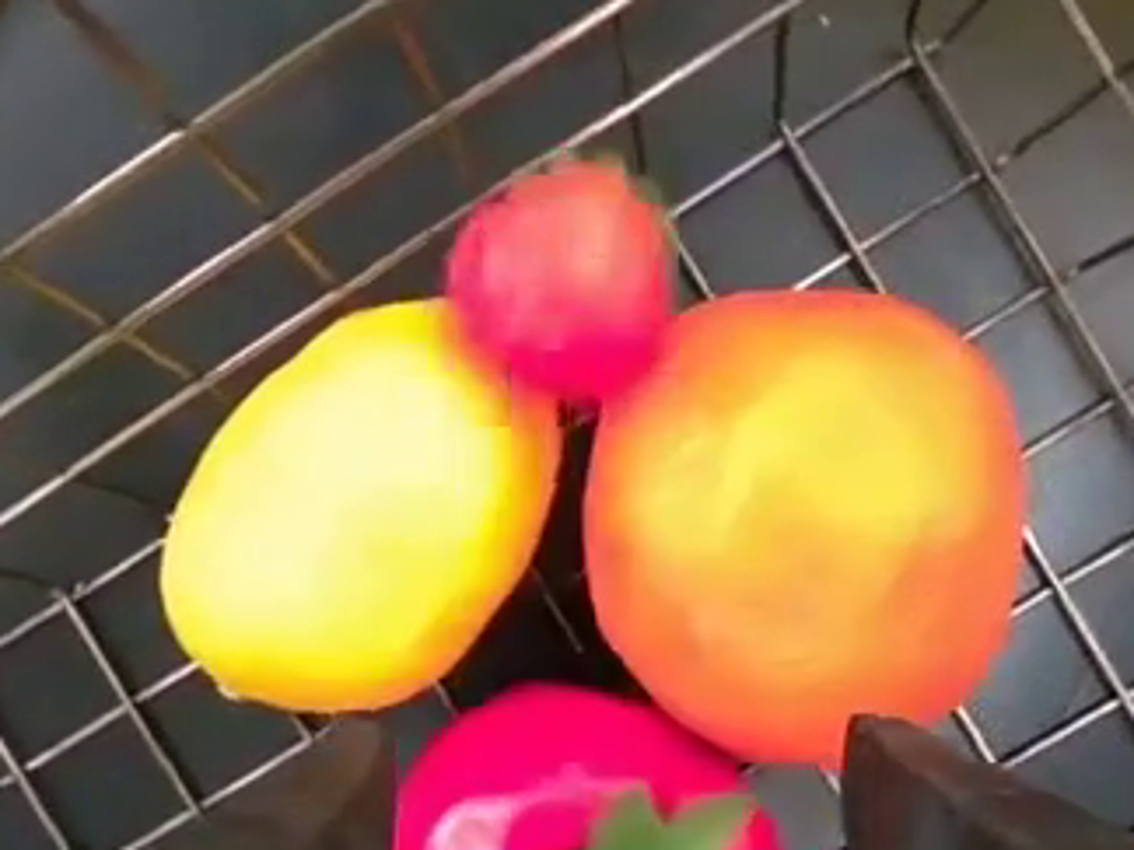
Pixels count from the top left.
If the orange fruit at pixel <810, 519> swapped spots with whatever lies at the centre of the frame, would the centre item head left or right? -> Right
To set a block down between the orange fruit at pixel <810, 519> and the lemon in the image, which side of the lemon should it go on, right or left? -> Right
